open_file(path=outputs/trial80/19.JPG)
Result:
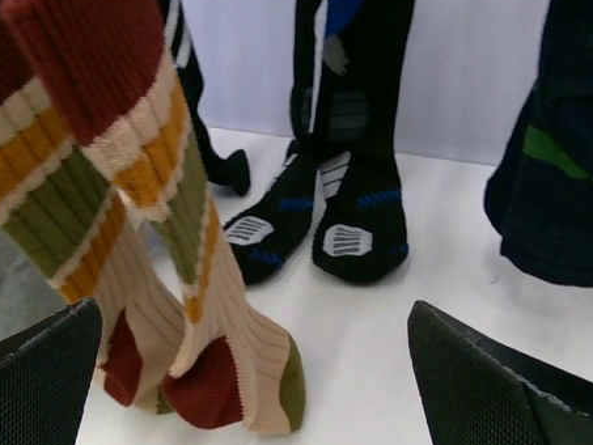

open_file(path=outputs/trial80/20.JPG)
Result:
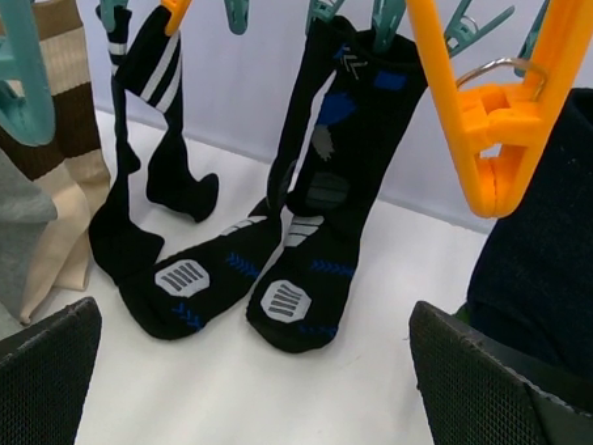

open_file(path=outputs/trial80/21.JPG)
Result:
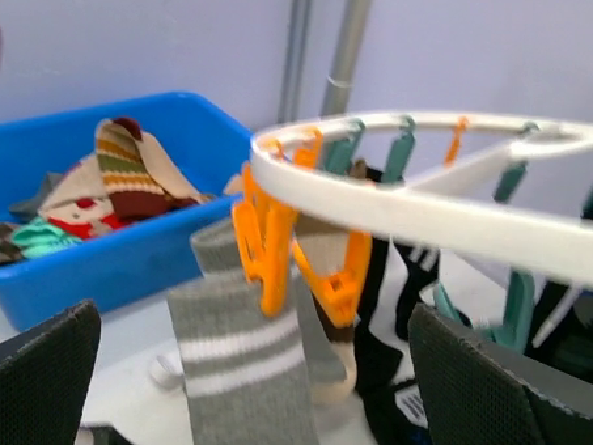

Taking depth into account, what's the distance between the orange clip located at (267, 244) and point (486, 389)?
159 mm
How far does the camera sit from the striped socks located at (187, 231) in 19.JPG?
177 mm
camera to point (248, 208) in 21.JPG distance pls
272 mm
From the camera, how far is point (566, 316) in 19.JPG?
401 mm
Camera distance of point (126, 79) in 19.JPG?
141 mm
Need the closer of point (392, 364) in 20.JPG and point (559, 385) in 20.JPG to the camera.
point (559, 385) in 20.JPG
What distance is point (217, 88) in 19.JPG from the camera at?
738 mm
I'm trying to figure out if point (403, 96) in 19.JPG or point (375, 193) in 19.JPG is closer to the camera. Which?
point (375, 193) in 19.JPG
